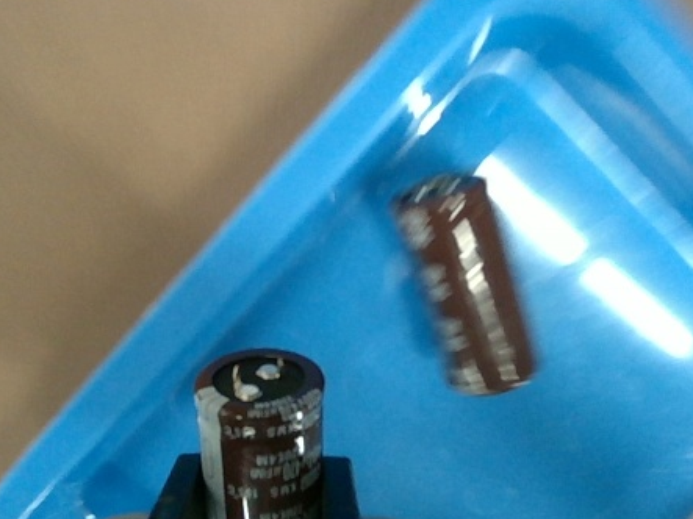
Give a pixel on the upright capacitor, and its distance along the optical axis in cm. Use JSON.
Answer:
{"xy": [260, 460], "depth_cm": 12.8}

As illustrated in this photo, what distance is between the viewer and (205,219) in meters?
0.19

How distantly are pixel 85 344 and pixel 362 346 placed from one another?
94 mm

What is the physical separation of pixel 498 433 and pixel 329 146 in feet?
0.40

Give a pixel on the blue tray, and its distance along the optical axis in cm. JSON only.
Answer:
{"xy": [263, 236], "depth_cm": 16.1}

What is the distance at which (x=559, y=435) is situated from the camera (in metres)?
0.22

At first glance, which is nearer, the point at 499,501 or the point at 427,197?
the point at 427,197

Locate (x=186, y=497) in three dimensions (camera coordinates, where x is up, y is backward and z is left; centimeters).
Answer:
(-5.4, -13.3, 3.6)

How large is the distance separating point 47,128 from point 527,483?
20.2 cm

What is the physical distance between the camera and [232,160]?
187 millimetres

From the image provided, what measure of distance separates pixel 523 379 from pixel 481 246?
0.142 ft

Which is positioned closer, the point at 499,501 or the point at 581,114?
the point at 581,114

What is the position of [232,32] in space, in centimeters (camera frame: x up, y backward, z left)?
(6.6, -17.7, 3.3)

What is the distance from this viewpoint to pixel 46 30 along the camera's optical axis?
0.17 metres

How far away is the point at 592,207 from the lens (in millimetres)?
193

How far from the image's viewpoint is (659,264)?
0.20 meters

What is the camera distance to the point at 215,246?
0.527 feet

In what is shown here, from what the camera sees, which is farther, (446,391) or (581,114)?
(446,391)

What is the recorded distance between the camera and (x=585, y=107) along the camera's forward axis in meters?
0.18
